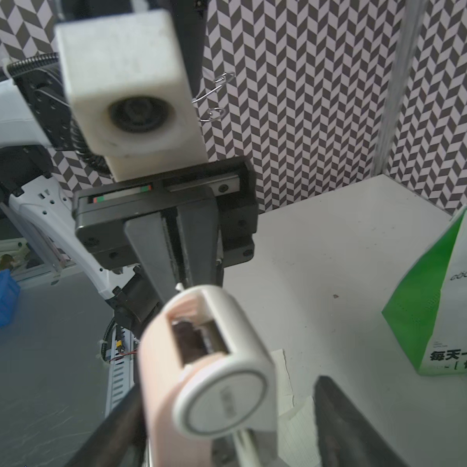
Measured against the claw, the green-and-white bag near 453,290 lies right.
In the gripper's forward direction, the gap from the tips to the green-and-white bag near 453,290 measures 21 cm.
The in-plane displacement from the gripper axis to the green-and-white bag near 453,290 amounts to 29 cm right and 11 cm down.
